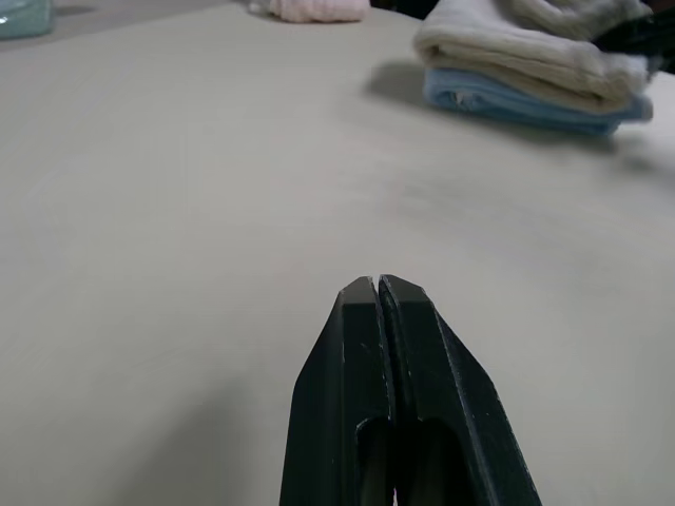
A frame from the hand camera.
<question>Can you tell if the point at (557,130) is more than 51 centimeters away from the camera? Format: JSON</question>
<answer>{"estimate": false}</answer>
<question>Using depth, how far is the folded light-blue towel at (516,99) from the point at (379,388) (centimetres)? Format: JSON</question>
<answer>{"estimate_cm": 33.2}</answer>
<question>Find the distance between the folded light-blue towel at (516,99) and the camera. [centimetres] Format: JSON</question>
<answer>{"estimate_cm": 32.9}</answer>
